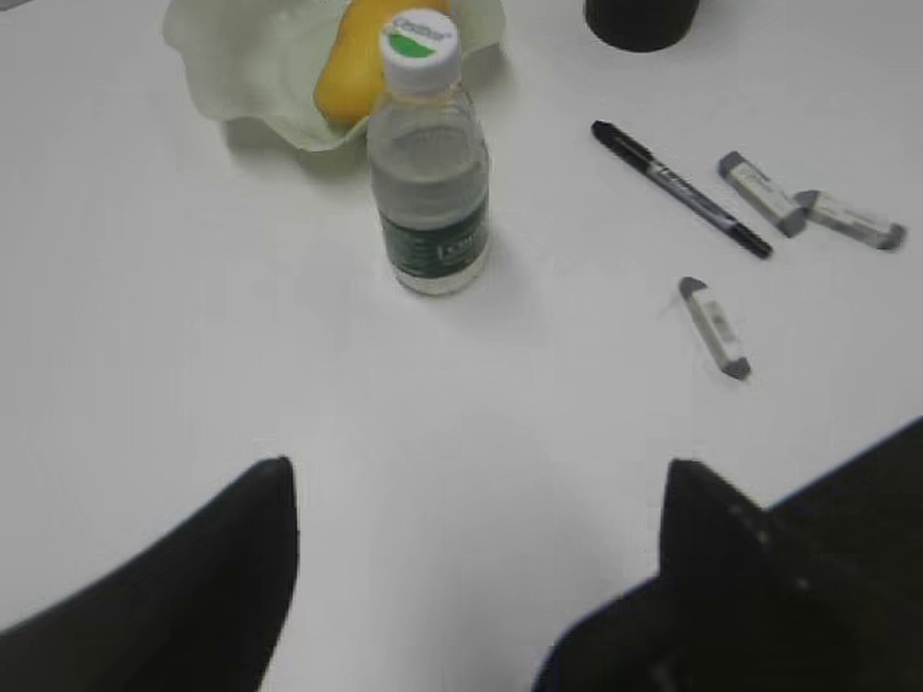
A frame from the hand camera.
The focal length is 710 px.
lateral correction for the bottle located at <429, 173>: left: 0.019 metres
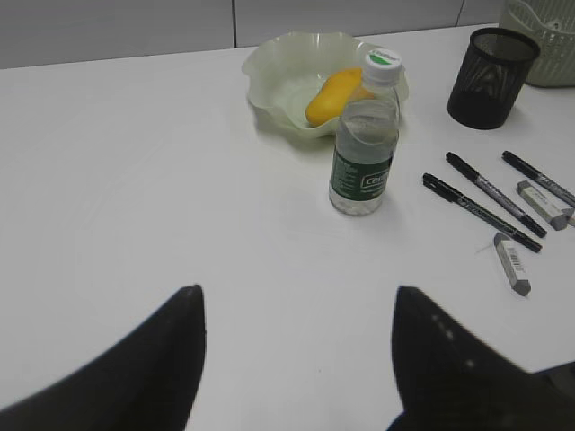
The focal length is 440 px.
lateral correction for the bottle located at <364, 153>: right: 0.066 metres
